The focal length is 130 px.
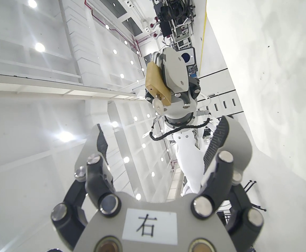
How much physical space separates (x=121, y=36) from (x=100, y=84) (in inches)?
164.57

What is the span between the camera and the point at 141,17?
6.24 meters

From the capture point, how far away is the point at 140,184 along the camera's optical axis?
5446 mm

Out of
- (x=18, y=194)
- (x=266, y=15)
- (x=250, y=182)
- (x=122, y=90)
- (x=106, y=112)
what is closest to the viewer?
(x=266, y=15)

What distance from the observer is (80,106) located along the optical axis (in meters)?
4.00

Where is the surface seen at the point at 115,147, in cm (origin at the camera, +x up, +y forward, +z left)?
(-83.8, 481.5, 139.4)

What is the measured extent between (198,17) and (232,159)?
5.54 m

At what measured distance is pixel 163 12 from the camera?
17.036ft

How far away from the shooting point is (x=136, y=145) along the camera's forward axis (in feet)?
19.47

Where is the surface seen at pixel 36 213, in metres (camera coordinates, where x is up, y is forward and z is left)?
(-1.732, 2.309, 2.284)

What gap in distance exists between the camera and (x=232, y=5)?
328 mm

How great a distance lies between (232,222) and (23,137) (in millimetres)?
3691

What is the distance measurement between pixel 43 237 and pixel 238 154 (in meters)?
3.78

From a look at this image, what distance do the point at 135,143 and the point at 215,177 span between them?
5.99 m

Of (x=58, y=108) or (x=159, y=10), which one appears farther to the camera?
(x=159, y=10)

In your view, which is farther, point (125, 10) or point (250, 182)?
point (125, 10)

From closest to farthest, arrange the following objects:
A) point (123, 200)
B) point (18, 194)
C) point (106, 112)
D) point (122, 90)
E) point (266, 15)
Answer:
point (123, 200) < point (266, 15) < point (18, 194) < point (106, 112) < point (122, 90)

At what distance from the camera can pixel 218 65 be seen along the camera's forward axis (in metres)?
2.96

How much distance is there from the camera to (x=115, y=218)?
6.3 cm

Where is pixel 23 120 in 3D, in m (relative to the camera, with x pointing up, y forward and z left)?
(0.112, 2.577, 2.815)

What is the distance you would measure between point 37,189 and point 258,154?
170.04 inches

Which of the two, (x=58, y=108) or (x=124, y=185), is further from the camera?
(x=124, y=185)

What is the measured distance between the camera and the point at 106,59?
550.4cm
